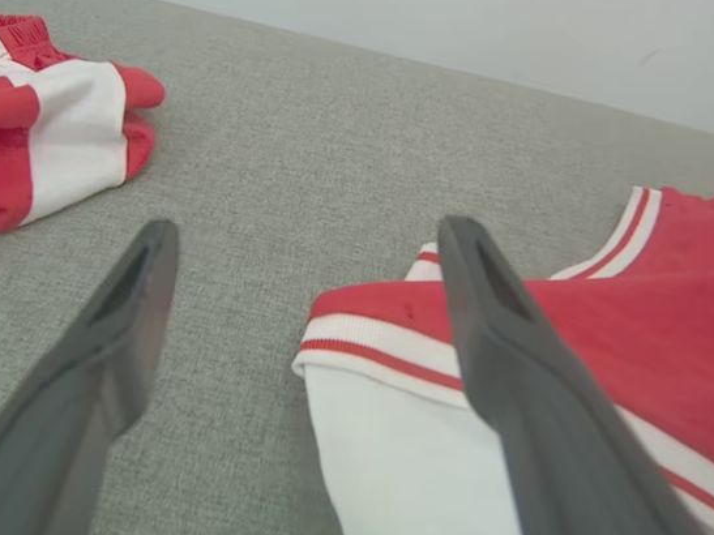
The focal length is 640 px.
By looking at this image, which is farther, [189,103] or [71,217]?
[189,103]

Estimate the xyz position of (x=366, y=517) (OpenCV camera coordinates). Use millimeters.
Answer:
(2, 62, 162)

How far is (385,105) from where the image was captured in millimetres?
371

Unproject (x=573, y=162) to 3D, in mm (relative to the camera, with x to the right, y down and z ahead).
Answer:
(119, -59, 358)

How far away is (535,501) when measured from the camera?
7.4 cm

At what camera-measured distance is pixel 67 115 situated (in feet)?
0.778

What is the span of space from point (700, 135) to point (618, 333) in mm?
292

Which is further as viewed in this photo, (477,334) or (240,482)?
(240,482)

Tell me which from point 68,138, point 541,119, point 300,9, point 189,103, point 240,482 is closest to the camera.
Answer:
point 240,482

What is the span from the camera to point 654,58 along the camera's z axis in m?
0.618

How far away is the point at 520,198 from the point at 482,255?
226mm

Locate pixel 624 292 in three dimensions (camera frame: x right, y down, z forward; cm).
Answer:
(9.7, 0.9, 23.9)

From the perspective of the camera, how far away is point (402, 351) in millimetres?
188

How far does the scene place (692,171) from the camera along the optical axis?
38.6 centimetres

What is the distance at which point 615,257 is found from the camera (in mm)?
290

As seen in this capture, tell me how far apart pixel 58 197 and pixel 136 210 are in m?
0.031

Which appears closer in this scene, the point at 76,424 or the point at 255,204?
the point at 76,424

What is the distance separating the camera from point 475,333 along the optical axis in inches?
3.52

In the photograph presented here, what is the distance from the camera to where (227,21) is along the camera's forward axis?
437 mm

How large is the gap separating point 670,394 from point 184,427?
0.145m

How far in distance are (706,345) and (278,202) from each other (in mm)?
170

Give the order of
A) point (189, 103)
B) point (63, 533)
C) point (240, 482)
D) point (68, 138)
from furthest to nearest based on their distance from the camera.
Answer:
point (189, 103)
point (68, 138)
point (240, 482)
point (63, 533)

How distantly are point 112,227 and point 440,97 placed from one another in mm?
236
